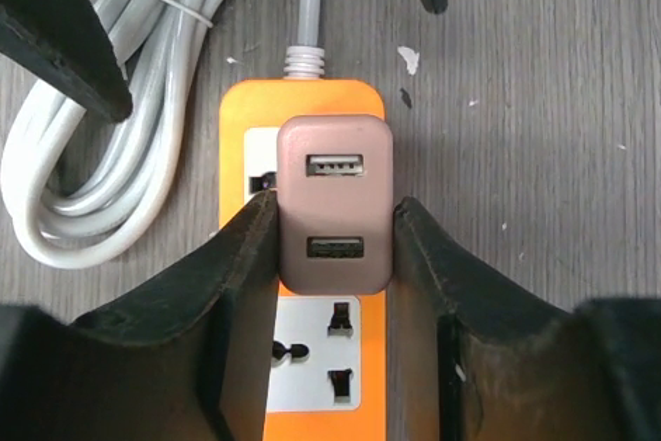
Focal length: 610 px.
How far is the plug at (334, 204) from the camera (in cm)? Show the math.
Actual size ≈ 3.9 cm
Endpoints: (334, 115), (334, 294)
Size in the image = 294 - 115 = 179 px
Distance = focal length × actual size / size in the image = 610 × 3.9 / 179 = 13.3 cm
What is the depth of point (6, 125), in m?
0.21
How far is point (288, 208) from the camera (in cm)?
13.2
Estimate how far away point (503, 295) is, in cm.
8.4
